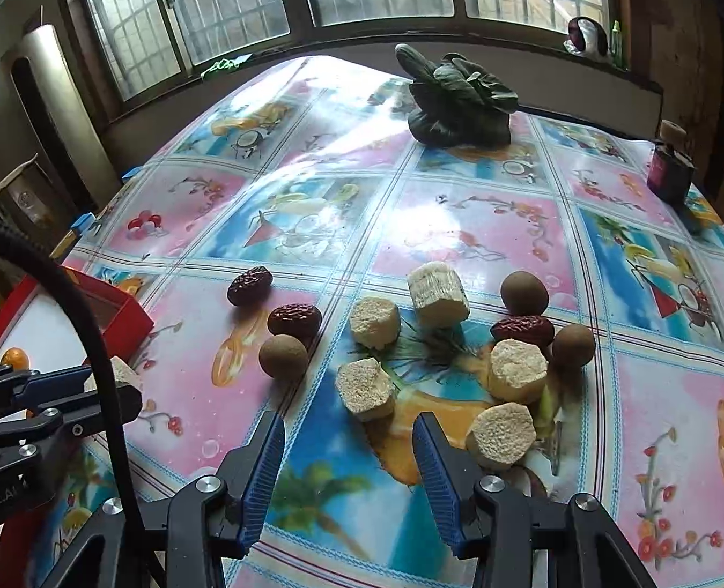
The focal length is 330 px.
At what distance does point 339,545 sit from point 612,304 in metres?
0.197

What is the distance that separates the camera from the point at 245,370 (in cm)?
16.2

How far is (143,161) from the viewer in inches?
58.19

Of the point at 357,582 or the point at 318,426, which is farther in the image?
the point at 318,426

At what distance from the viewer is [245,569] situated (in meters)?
0.092

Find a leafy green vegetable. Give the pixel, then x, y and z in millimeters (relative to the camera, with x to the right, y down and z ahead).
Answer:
[458,99], at (106, -216, 307)

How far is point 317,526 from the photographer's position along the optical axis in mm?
105

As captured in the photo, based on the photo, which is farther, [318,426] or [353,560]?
[318,426]

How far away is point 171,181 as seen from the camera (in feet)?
1.045

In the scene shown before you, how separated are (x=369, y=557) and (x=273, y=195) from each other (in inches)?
11.36

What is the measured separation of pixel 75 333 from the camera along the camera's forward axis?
0.197 m

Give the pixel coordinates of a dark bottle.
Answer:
[670, 169]

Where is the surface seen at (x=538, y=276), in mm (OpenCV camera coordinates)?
(108, -14, 182)

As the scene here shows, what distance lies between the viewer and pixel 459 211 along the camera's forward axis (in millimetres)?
235

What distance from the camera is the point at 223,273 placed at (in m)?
0.222

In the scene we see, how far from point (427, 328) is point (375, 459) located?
7.1 centimetres

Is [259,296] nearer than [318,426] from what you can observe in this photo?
No

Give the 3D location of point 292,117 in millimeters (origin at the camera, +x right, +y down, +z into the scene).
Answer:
(-85, -230, 374)

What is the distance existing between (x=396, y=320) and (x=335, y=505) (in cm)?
8.8
